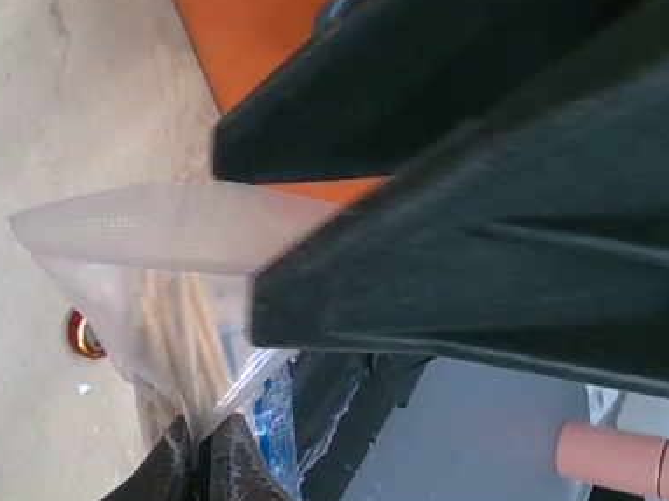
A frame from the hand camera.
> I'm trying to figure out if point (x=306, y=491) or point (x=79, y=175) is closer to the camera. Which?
Checking point (x=306, y=491) against point (x=79, y=175), the one with less depth is point (x=79, y=175).
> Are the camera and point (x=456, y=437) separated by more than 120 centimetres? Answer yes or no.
no
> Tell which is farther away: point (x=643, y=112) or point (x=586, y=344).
In terms of distance to the camera, between point (x=643, y=112) and point (x=586, y=344) the larger belongs to point (x=586, y=344).
